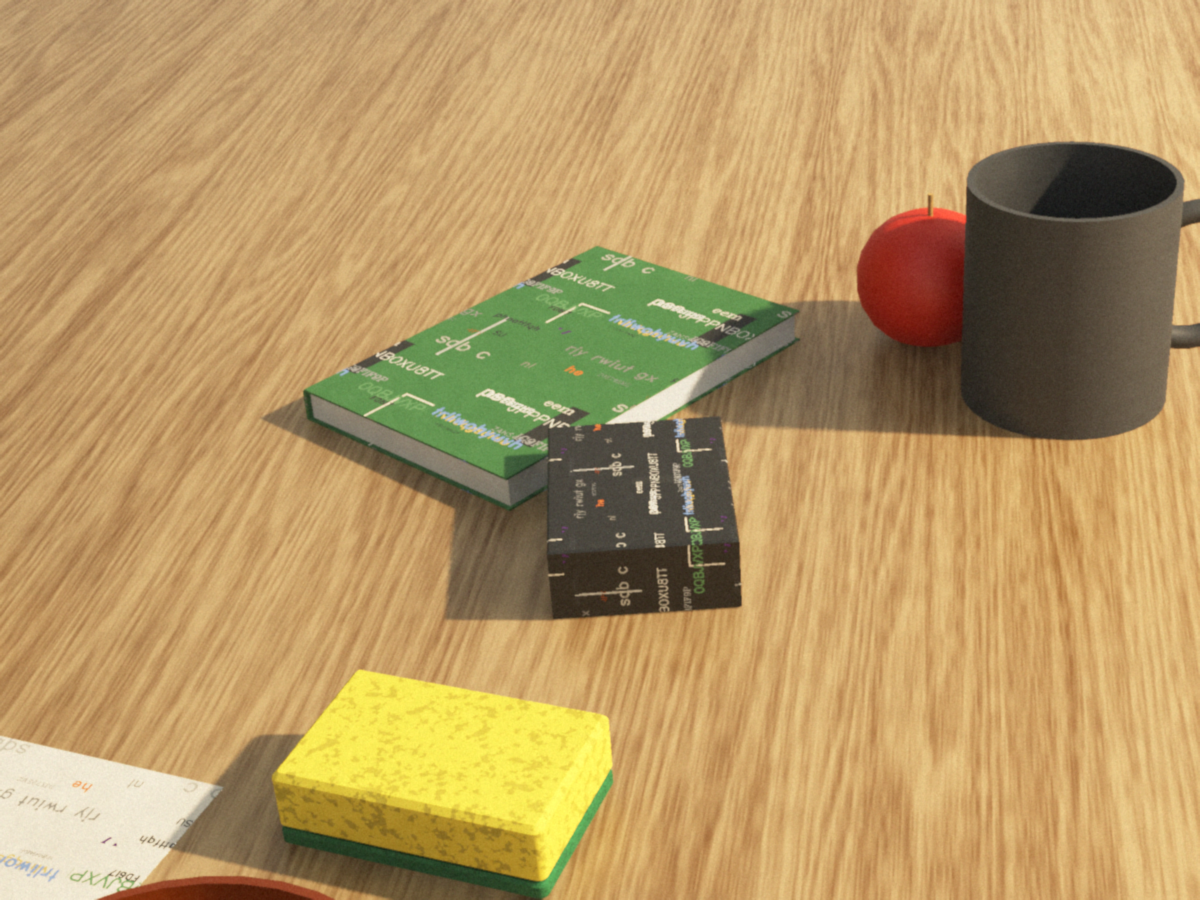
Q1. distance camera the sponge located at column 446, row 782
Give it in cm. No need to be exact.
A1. About 59 centimeters.

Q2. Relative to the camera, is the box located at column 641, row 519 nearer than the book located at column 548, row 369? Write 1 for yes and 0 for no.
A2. 1

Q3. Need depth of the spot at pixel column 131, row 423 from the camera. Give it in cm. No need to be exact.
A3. Depth: 86 centimeters.

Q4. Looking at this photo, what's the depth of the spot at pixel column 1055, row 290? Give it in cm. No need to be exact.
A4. It's roughly 76 centimeters from the lens.

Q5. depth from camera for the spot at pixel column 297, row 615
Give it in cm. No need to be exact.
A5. The depth is 72 centimeters.

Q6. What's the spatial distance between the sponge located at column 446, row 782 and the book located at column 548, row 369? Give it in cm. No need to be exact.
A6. approx 29 centimeters

